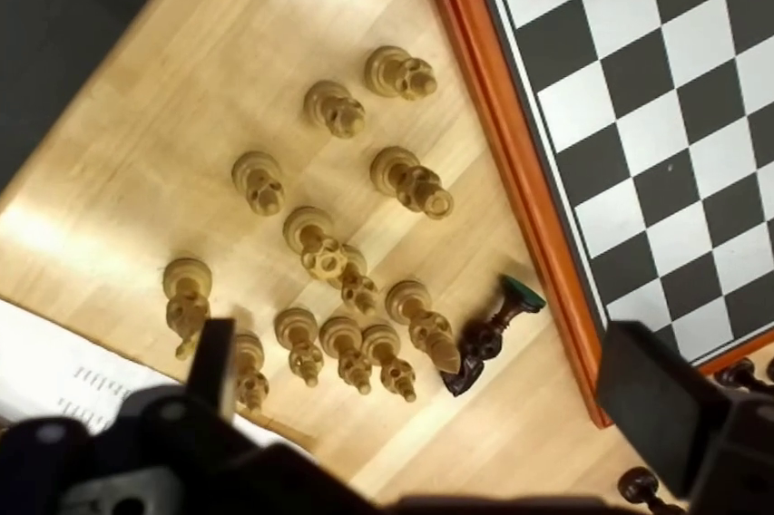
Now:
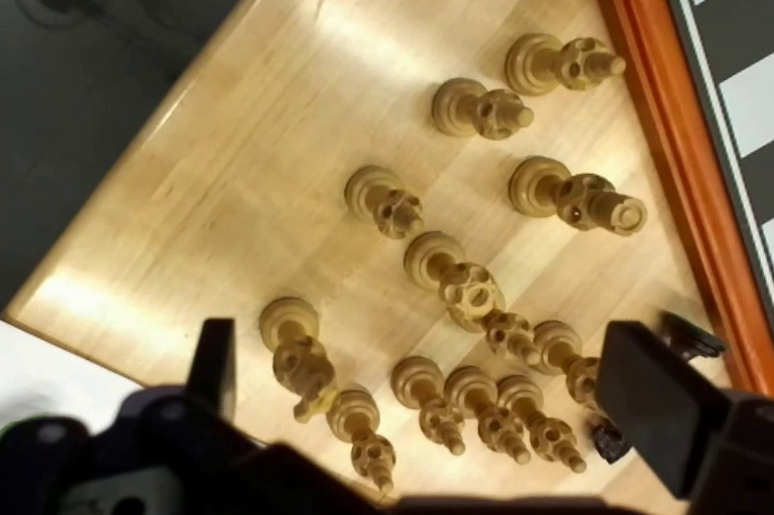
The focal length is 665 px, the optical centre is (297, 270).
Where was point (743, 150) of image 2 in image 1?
[558, 147]
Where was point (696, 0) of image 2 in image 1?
[517, 24]
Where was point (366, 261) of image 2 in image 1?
[251, 230]
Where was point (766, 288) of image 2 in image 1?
[579, 258]
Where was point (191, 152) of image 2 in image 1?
[101, 137]
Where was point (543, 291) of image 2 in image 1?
[401, 256]
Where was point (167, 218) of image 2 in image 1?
[82, 191]
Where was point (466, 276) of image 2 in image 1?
[320, 247]
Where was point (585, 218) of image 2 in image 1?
[414, 203]
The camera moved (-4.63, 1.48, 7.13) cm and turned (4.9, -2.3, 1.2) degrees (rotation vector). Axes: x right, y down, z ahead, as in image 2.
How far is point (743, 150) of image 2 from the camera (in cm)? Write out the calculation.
Same point in image 1: (558, 147)
Lens distortion: small
Without the rotation = (558, 147) rotated by (-4.9, 2.3, -1.2) degrees = (584, 198)
Disparity in x = 584 − 743 = -159 px
Pixels from centre = 584 − 297 = 287 px
Depth = (focal length × move right − pixels from centre × move ahead) / disparity = (665 × (-4.63) − 287 × 7.13) / (-159) = (-3078.95 − 2046.31) / (-159) = -5125.26 / (-159) = 32.2 cm
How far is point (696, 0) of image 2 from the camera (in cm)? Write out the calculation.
Same point in image 1: (517, 24)
Lens distortion: small
Without the rotation = (517, 24) rotated by (-4.9, 2.3, -1.2) degrees = (536, 79)
Disparity in x = 536 − 696 = -160 px
Pixels from centre = 536 − 297 = 239 px
Depth = (focal length × move right − pixels from centre × move ahead) / disparity = (665 × (-4.63) − 239 × 7.13) / (-160) = (-3078.95 − 1704.07) / (-160) = -4783.02 / (-160) = 29.9 cm
